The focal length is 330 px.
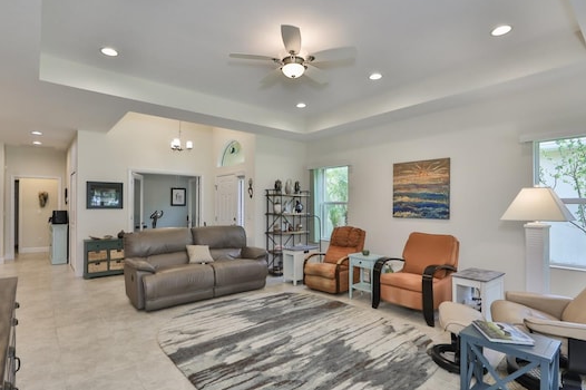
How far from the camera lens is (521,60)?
3.53 metres

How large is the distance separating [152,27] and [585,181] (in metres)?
4.75

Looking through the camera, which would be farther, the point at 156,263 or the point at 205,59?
the point at 156,263

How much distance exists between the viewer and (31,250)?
8.79m

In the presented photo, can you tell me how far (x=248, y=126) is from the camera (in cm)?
547

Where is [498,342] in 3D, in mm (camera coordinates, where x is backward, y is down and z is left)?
(-2041, 901, -1254)

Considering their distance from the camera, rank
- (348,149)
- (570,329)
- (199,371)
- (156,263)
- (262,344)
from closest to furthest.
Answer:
1. (570,329)
2. (199,371)
3. (262,344)
4. (156,263)
5. (348,149)

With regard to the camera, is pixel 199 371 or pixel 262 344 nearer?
pixel 199 371

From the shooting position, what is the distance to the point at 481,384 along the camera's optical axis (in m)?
2.19

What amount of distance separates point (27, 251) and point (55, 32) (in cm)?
825

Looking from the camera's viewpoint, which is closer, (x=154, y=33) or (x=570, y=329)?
(x=570, y=329)

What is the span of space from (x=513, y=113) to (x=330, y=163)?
3067 millimetres

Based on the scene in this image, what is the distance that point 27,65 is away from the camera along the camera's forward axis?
3.05 m

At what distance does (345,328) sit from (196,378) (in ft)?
5.49

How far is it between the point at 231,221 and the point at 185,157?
1.81m

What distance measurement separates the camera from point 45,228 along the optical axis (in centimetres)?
902

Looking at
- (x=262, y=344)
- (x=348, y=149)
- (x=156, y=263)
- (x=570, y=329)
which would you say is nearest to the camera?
(x=570, y=329)

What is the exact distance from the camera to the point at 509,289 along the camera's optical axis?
4.11m

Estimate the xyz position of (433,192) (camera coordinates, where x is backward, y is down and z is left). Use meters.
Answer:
(-4.82, -0.04, -2.06)

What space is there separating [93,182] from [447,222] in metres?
6.15

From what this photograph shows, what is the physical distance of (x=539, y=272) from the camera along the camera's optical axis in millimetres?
3410

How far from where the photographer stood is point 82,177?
5933mm

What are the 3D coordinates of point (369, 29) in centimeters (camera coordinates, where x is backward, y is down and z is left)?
(-301, -154, -70)
